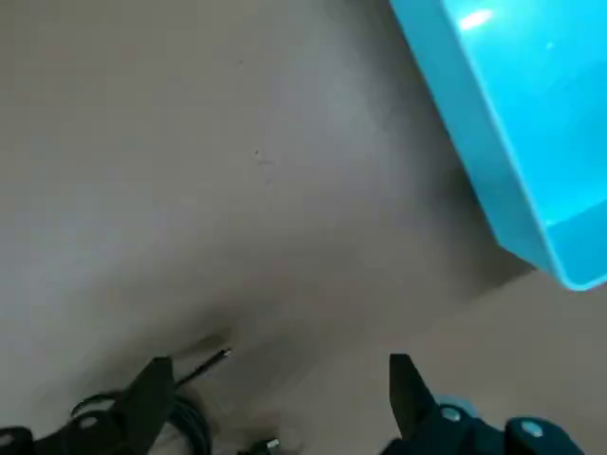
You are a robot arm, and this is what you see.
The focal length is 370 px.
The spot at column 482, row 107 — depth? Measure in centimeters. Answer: Roughly 24.6 cm
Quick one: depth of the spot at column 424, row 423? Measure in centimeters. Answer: Roughly 9.4 cm
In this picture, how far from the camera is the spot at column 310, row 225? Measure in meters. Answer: Roughly 0.340 m
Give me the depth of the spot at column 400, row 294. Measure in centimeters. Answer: Roughly 34.7 cm
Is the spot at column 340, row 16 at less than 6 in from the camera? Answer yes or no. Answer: No
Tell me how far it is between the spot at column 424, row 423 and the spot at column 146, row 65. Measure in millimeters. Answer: Roughly 347 mm
